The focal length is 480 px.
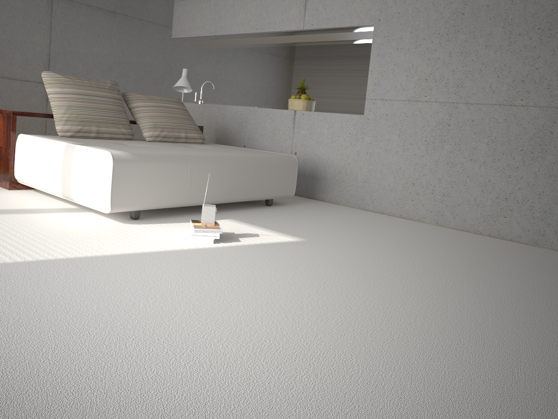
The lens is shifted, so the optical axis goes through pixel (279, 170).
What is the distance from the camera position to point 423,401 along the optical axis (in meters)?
1.51

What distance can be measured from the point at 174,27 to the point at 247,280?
564 cm

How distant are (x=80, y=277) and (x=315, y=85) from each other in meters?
8.78

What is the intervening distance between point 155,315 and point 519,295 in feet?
6.54

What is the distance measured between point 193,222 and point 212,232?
0.21 metres

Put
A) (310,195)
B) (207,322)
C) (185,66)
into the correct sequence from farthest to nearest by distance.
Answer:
(185,66)
(310,195)
(207,322)

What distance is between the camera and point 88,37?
7209 millimetres

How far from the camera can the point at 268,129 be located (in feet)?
19.9

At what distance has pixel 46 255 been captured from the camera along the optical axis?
8.56 ft

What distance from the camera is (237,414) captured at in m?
1.35

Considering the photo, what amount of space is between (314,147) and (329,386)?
4183mm

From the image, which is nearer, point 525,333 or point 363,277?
point 525,333

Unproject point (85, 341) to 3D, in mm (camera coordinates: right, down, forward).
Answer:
(-679, 598, 1688)

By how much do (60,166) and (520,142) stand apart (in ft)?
12.6

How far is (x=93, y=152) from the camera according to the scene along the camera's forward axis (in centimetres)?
349

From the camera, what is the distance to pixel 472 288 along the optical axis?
2.75 metres

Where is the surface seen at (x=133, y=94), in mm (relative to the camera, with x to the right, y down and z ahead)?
(-1576, -833, 5228)

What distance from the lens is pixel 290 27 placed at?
581cm

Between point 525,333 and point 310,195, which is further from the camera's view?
point 310,195

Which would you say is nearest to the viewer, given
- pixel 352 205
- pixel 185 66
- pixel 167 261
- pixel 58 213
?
pixel 167 261

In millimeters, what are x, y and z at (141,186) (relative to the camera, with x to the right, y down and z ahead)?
(-1013, 114, 3562)

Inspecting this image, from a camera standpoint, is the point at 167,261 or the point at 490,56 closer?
the point at 167,261

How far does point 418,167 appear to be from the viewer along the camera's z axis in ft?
15.7
